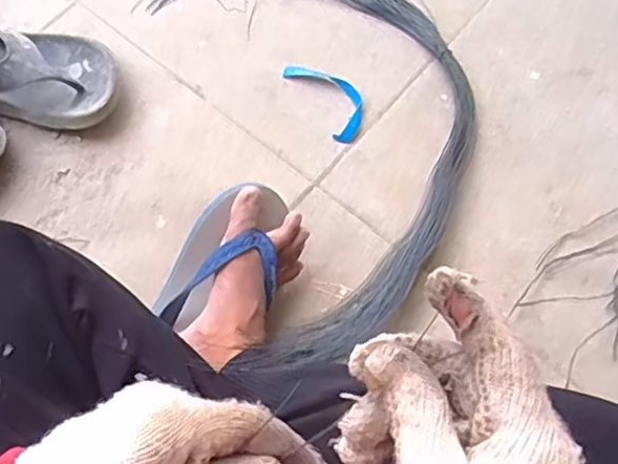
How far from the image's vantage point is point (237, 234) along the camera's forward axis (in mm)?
605

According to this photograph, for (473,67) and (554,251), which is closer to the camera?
(554,251)

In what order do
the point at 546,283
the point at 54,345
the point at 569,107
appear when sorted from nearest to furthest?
1. the point at 54,345
2. the point at 546,283
3. the point at 569,107

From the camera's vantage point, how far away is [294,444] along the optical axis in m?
0.302

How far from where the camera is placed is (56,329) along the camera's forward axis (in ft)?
1.537

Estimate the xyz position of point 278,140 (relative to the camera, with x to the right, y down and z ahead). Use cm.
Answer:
(-3.5, -10.7, 74.1)

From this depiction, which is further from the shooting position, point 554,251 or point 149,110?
point 149,110

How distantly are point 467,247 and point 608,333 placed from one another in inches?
6.32

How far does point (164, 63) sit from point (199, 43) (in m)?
0.051

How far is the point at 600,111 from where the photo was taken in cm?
73.7

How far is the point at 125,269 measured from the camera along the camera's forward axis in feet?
2.268

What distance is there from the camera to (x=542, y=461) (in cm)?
24.1

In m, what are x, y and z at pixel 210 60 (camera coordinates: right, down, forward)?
(-0.121, -0.211, 0.784)

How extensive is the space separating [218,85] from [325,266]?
265 mm

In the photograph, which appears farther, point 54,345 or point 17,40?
point 17,40

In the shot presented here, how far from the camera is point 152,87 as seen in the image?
773 millimetres

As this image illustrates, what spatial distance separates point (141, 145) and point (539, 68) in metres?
0.480

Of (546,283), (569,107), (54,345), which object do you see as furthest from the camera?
(569,107)

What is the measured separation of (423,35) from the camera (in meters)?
0.775

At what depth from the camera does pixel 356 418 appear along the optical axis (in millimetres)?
279

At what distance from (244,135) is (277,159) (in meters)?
0.050

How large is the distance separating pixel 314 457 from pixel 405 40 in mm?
593

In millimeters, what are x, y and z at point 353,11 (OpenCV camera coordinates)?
(55, -274, 793)
